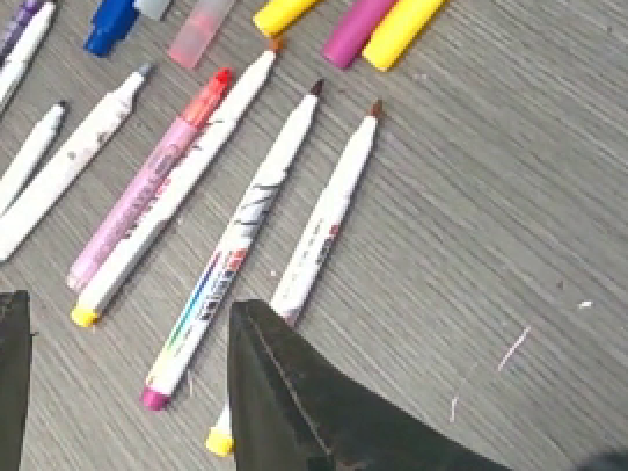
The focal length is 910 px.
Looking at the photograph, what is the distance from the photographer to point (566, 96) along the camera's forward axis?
0.31 m

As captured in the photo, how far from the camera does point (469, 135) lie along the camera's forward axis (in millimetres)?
317

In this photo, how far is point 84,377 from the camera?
354 mm

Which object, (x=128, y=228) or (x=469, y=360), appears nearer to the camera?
(x=469, y=360)

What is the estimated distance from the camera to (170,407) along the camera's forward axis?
0.34 metres

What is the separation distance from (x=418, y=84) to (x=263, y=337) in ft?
0.72

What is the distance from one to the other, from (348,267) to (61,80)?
0.16 meters

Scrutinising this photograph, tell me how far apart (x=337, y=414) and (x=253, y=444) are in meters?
0.02

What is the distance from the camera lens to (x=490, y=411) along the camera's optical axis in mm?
298

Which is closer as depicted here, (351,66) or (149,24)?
(351,66)

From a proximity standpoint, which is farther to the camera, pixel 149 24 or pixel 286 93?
pixel 149 24

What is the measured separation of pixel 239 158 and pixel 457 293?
0.10 metres

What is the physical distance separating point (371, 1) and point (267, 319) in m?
0.22

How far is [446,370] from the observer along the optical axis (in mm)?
306

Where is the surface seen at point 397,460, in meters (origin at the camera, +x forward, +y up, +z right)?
(0.083, -0.020, 0.007)

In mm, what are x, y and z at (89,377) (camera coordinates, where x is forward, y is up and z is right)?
(353, -56, -89)

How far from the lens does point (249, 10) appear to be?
359mm

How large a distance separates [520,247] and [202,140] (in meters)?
0.12

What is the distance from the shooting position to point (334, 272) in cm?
32.5

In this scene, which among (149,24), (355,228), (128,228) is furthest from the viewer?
(149,24)

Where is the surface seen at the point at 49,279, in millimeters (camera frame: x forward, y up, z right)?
(370, -19, -110)

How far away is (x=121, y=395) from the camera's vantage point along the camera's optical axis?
0.35m

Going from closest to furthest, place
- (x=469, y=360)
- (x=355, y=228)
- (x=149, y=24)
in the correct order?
(x=469, y=360) < (x=355, y=228) < (x=149, y=24)
